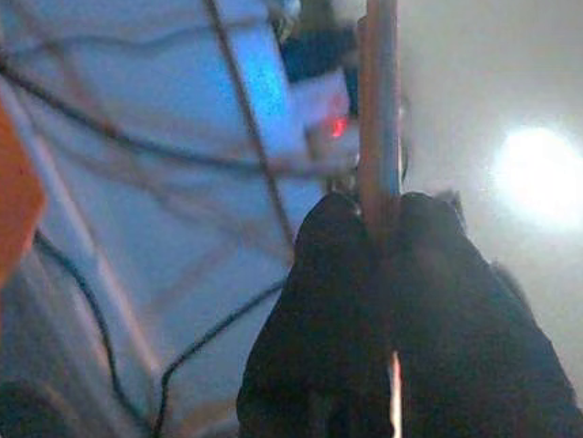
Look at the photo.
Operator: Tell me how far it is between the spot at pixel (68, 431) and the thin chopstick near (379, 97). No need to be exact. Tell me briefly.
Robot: Roughly 43 centimeters.
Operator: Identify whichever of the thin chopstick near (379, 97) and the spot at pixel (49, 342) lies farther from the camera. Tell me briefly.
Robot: The spot at pixel (49, 342), by depth.
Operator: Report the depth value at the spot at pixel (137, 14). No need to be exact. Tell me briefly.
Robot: Close to 40 centimeters.
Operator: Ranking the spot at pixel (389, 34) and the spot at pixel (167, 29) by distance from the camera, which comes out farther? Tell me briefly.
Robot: I think the spot at pixel (167, 29).
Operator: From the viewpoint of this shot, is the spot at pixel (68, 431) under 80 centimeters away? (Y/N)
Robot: Y.
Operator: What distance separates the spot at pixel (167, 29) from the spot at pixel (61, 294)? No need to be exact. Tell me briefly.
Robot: It's about 23 centimeters.
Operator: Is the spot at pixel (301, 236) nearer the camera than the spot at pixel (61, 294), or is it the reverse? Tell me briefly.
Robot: The spot at pixel (301, 236) is closest.
